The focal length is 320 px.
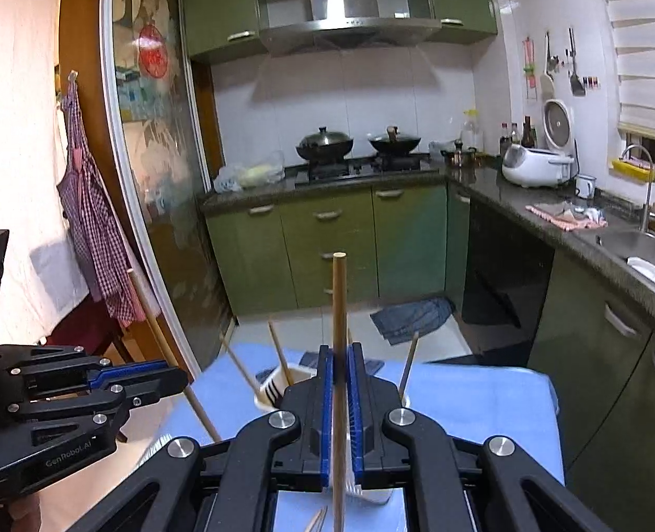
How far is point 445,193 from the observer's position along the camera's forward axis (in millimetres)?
1572

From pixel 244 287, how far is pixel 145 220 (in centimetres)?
80.5

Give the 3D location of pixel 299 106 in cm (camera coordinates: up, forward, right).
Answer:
(101.6, 186.8, -18.2)

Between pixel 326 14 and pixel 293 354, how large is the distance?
5.672 feet

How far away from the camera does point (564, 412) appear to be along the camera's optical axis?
0.689m

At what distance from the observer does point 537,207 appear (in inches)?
35.85

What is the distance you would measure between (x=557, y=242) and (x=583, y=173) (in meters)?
0.723

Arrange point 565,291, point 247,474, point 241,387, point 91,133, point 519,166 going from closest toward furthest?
1. point 247,474
2. point 241,387
3. point 565,291
4. point 91,133
5. point 519,166

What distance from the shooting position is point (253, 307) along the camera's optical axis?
6.165 feet

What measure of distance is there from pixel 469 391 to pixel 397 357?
113.6 cm

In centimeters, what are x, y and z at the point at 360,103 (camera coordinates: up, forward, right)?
(103.9, 186.9, 20.8)

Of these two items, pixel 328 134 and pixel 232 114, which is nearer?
pixel 328 134

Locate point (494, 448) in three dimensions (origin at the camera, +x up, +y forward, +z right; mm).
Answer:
(-44, 61, 41)

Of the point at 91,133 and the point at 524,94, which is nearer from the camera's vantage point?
the point at 91,133

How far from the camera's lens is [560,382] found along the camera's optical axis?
28.53 inches

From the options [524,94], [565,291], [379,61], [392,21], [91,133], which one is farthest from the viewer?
[379,61]

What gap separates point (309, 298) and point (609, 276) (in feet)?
5.028

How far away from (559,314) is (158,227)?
1452 mm

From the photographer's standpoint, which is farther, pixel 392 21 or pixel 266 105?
pixel 266 105

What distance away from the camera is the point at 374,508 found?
0.988 ft

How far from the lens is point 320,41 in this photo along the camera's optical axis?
1490 mm

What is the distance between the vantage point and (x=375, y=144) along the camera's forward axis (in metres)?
1.713

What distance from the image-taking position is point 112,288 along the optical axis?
104.4 centimetres
